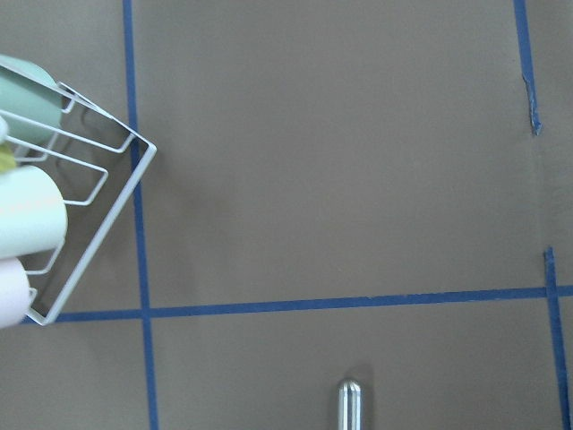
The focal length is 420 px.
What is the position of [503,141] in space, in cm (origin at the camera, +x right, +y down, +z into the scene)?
(20.6, -7.2, 39.6)

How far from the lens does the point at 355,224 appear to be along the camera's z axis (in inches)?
16.25

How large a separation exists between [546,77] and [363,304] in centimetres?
27.7

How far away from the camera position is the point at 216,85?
0.439m

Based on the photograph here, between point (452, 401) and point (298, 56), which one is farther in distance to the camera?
point (298, 56)

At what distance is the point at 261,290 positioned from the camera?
42.3 cm

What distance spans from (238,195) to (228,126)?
7.3 centimetres

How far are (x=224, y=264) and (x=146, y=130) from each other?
168 mm

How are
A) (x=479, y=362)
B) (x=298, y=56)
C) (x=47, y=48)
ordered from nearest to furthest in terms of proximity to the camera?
1. (x=479, y=362)
2. (x=298, y=56)
3. (x=47, y=48)

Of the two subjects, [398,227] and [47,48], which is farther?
[47,48]

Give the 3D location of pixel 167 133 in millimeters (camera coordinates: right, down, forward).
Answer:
(-127, -89, 445)

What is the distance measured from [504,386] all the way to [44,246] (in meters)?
0.432

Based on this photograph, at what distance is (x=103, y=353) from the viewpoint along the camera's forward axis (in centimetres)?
44.5

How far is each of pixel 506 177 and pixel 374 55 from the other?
0.175 m

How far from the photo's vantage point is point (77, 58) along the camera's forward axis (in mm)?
463

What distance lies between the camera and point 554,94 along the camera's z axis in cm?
39.1

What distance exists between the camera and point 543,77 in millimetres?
392

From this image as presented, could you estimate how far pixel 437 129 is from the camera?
1.329ft

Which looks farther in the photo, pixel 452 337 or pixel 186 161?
pixel 186 161

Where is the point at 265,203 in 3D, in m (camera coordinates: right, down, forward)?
(-0.022, -0.014, 0.427)

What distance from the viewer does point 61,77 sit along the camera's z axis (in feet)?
1.527

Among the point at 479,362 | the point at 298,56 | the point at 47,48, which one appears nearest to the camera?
the point at 479,362

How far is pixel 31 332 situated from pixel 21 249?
168mm
